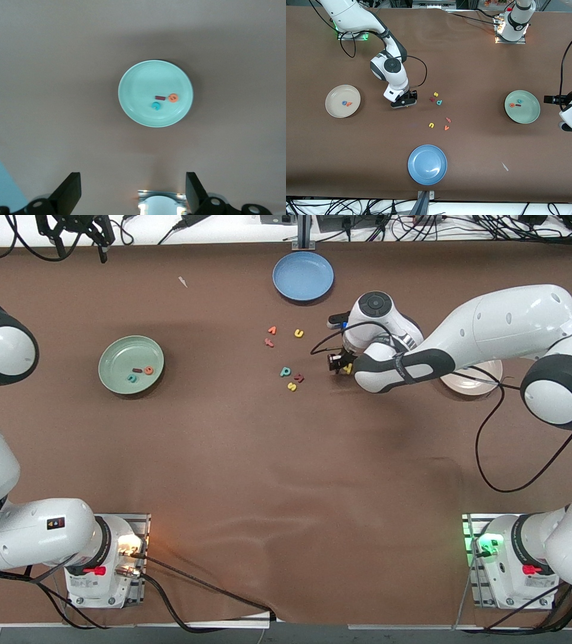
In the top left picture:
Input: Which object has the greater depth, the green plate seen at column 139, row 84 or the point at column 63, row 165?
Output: point at column 63, row 165
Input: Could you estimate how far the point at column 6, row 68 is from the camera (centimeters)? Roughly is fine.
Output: 52
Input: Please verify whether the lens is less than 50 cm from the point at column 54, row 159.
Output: no
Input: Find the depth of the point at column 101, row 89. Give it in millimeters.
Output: 516
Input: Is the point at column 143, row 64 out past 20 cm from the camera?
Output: yes
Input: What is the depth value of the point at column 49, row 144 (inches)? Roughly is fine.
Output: 26
